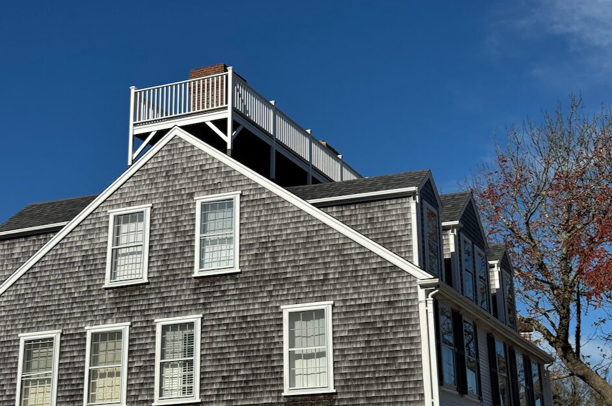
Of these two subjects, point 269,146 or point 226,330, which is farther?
point 269,146

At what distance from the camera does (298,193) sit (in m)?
22.3

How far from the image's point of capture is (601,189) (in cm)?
3469

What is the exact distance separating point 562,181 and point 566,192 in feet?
2.19

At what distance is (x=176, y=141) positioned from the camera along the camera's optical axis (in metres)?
21.9

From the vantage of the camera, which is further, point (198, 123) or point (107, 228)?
point (198, 123)

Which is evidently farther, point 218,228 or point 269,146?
point 269,146

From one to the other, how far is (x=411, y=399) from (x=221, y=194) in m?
6.65

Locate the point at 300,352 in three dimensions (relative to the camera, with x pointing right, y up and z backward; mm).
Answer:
(-118, -3182, -18908)

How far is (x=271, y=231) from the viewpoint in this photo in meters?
20.1

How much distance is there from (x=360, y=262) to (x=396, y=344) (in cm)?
195

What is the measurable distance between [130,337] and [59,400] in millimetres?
2270

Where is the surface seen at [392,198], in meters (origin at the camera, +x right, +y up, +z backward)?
(1.95, 0.10, -20.05)

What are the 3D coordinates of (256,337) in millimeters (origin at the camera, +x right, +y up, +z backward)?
(-1089, -2939, -19398)

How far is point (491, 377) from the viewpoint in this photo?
73.9 feet

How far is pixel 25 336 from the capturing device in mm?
21507

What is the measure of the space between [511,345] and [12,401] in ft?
43.4

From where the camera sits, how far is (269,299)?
19.6 meters

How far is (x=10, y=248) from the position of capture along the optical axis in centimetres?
2393

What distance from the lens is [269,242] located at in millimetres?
20024

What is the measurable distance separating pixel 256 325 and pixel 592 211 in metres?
19.4
